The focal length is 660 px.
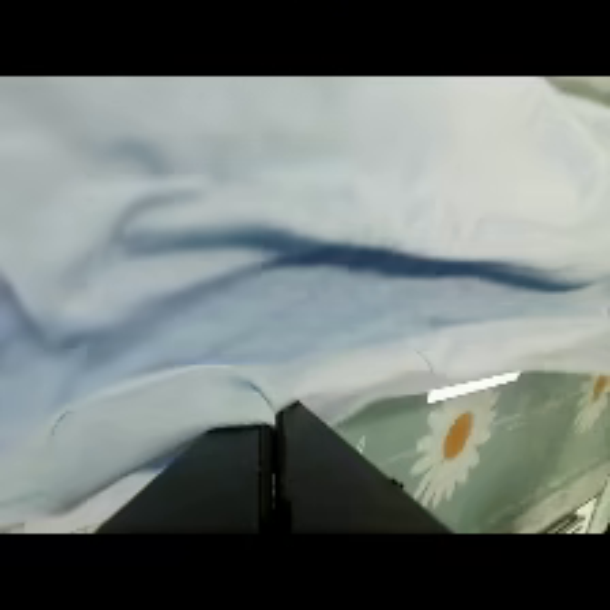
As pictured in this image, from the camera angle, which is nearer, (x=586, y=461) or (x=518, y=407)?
(x=518, y=407)

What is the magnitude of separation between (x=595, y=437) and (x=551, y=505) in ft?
0.330

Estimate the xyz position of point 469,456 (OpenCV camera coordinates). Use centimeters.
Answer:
(14.9, 11.3, 52.6)

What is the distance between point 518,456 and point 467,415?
0.466 ft

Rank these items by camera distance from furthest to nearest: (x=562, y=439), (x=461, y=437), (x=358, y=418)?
(x=562, y=439) → (x=461, y=437) → (x=358, y=418)

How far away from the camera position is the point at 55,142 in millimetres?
218

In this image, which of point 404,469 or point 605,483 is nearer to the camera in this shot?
point 404,469

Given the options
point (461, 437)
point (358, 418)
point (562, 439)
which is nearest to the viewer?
point (358, 418)

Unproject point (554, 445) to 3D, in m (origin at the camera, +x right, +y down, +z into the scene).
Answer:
(0.274, 0.132, 0.664)

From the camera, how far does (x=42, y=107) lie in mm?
210

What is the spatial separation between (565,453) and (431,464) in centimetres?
28.8

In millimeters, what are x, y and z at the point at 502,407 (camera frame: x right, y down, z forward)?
(180, 76, 540)

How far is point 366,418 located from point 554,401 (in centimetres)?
30.8

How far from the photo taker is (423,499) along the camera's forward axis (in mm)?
493

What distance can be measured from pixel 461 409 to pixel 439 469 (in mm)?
49

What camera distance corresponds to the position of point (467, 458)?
52.3cm

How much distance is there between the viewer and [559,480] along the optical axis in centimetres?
71.1

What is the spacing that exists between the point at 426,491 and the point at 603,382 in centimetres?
33.0

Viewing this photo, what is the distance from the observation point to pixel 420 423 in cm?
44.9

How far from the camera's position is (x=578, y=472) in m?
0.752

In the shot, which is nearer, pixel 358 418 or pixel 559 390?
pixel 358 418

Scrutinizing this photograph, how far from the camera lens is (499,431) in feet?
1.811

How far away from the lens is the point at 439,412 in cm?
46.4
